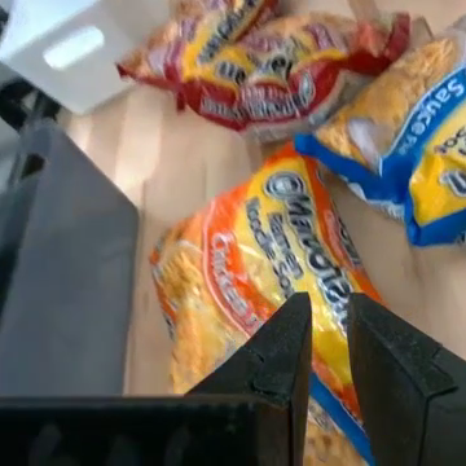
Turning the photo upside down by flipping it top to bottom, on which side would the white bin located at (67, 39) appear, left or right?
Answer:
left
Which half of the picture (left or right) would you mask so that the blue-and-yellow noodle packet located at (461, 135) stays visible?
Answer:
left
